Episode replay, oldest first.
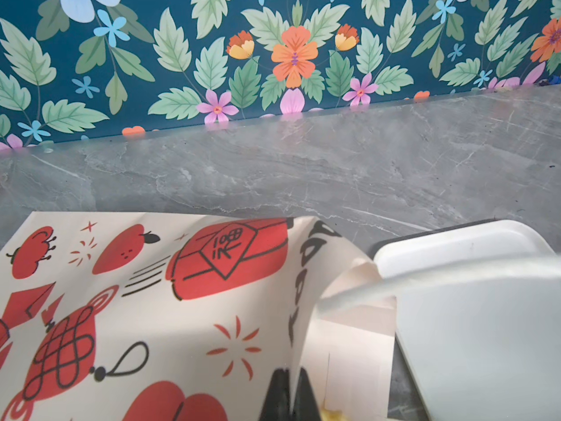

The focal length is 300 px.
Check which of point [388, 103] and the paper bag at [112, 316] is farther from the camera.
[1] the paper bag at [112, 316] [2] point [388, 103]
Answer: [2]
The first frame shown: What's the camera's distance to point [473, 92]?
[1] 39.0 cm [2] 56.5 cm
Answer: [2]
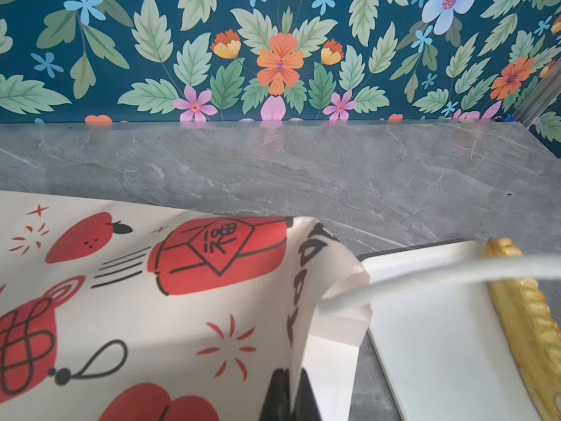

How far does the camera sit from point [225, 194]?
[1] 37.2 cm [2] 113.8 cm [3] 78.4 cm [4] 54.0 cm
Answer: [1]
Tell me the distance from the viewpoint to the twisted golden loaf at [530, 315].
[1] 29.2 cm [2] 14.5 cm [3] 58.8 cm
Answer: [1]
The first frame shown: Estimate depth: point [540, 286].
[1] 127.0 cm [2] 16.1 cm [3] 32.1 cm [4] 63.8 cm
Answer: [3]
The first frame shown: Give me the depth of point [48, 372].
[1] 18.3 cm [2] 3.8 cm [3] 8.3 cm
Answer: [1]
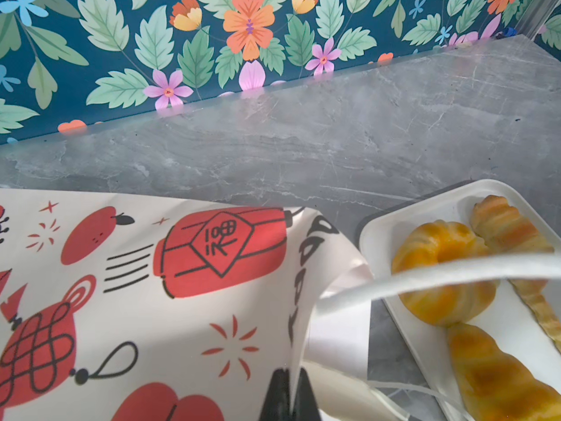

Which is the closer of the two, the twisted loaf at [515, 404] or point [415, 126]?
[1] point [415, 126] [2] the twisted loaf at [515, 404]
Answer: [2]
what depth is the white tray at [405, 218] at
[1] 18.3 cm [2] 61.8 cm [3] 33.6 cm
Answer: [3]
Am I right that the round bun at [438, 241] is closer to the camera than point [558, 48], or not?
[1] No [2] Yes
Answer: [2]
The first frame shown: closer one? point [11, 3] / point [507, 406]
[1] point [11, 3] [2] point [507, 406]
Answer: [2]
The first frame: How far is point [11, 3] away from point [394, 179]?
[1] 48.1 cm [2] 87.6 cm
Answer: [1]
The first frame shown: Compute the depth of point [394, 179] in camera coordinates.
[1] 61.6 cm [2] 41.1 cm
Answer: [2]
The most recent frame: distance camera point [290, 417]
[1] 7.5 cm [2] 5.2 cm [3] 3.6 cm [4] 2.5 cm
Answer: [1]
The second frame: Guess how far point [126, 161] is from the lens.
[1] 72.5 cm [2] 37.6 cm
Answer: [2]
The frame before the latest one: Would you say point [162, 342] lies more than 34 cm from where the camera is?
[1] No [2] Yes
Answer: [1]
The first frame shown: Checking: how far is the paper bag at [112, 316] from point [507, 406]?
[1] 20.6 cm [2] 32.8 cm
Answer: [2]
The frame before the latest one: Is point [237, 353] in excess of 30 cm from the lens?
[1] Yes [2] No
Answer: [2]
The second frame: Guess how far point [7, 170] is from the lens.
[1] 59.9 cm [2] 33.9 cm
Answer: [2]
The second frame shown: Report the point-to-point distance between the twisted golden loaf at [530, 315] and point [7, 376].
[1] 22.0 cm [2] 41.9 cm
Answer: [2]
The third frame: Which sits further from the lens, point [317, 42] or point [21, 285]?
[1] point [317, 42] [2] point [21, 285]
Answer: [1]
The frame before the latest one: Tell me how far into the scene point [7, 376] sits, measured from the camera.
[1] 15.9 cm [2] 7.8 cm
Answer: [1]
